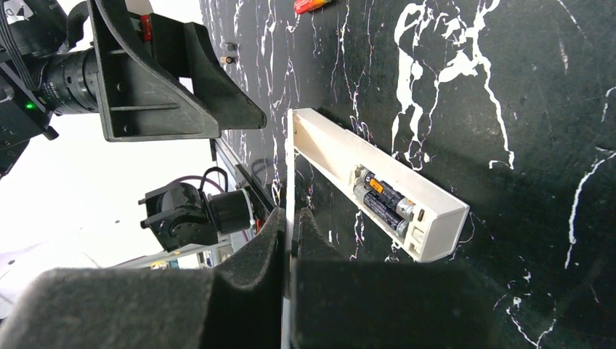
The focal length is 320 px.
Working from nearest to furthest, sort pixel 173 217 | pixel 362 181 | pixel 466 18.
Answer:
pixel 466 18 < pixel 362 181 < pixel 173 217

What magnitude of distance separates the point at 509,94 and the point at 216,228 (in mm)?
394

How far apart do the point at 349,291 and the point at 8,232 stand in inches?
33.44

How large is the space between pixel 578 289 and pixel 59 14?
0.375m

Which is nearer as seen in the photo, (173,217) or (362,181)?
(362,181)

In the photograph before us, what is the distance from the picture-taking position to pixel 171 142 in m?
0.706

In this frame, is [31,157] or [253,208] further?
[31,157]

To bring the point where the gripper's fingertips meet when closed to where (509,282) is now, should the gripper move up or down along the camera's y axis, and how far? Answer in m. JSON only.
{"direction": "down", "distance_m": 0.026}

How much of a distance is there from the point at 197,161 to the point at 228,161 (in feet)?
0.493

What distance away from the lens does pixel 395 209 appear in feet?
0.499

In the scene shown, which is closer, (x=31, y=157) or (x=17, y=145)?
(x=17, y=145)

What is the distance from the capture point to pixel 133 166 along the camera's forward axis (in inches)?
26.99

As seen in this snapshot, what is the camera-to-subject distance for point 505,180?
4.91 inches

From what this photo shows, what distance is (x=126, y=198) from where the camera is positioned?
2.301ft

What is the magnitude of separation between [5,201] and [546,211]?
0.831m

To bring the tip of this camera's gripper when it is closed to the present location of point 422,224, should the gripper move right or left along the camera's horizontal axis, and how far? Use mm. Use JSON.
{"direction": "right", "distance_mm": 57}

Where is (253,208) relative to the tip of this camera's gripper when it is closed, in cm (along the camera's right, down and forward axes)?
(-7.4, 2.8, 32.3)

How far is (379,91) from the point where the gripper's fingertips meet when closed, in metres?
0.090

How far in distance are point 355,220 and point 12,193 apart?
0.708 meters

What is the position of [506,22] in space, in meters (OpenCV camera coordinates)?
(0.072, -0.056, 0.113)

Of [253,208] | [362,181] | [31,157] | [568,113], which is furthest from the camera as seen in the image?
[31,157]

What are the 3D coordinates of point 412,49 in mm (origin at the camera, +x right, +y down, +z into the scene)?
(51, -63, 155)

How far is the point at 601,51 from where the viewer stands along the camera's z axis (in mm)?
92

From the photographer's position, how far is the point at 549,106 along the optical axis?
0.106 metres

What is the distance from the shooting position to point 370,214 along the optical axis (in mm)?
176

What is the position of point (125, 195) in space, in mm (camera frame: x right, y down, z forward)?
(-409, 39, 699)

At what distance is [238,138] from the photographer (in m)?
0.514
